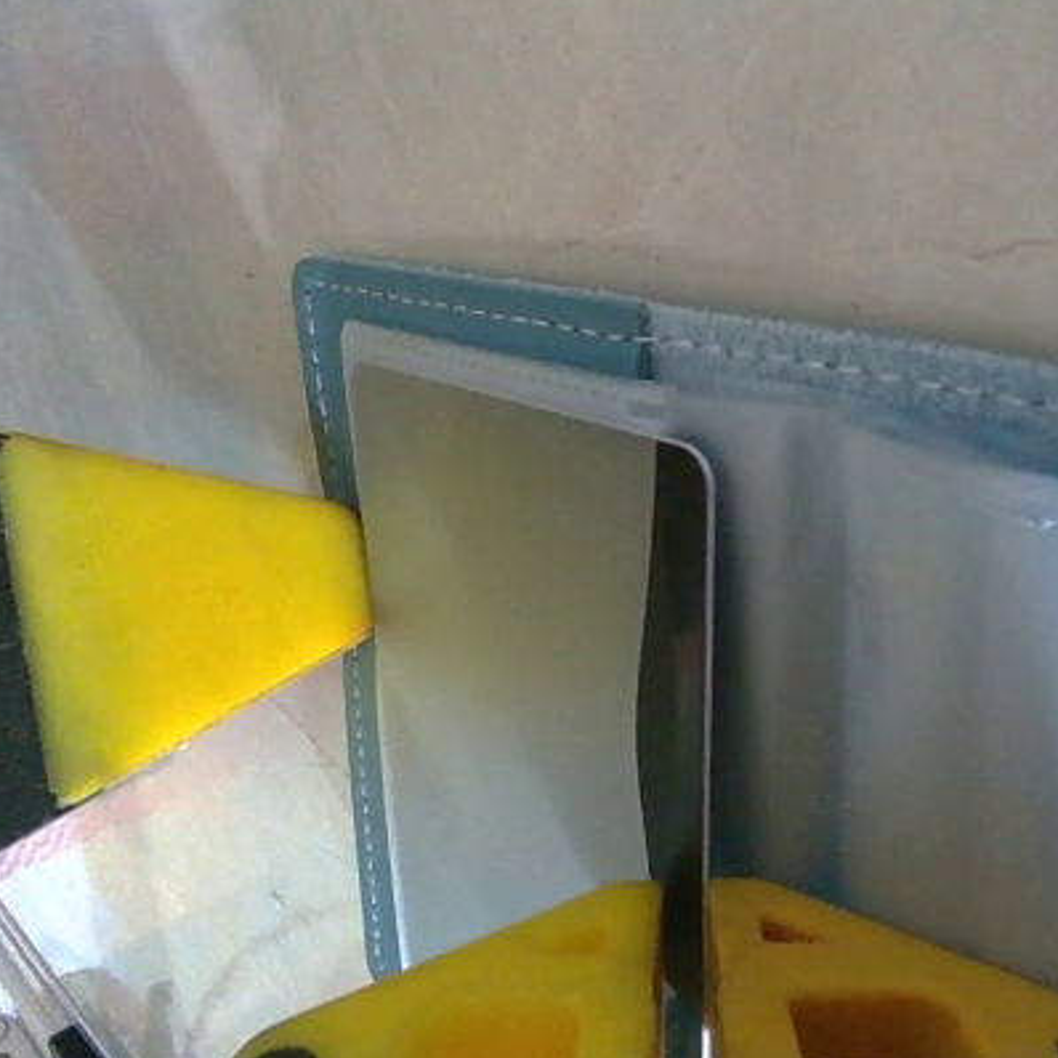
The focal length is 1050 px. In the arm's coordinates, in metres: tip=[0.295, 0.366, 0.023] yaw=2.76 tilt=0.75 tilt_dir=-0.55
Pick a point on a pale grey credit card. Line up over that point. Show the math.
Pale grey credit card: pixel (522, 647)
Spot straight below the gripper: (730, 901)
Gap right in the image ≈ -0.029 m
Gap up in the image ≈ 0.018 m
Image right, in the arm's axes = (cos(yaw), sin(yaw)) = (cos(2.76), sin(2.76)) = (-0.928, 0.372)
Image up, in the arm's axes = (-sin(yaw), cos(yaw)) = (-0.372, -0.928)
Move = gap right * image right + gap up * image up = -0.029 * (-0.928, 0.372) + 0.018 * (-0.372, -0.928) = (0.020, -0.027) m
Goal = tip + move = (0.295, 0.366) + (0.020, -0.027) = (0.315, 0.339) m
Distance to move = sqrt(0.020^2 + (-0.027)^2) = 0.034 m
Already lined up (within 0.02 m)? 0.034 >= 0.02, so no
